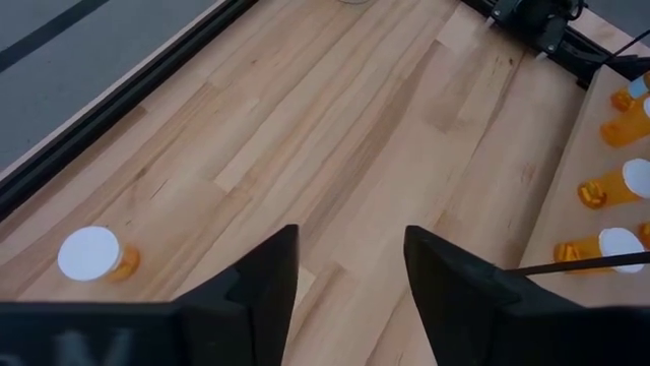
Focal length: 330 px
Is the round white cap near [620, 242] located on the left relative to the gripper in this image? Write 1 for yes and 0 for no.
=> 0
Looking down the gripper's axis, how far ahead of the tips is the round white cap near [620, 242]?
=> 19.7 cm
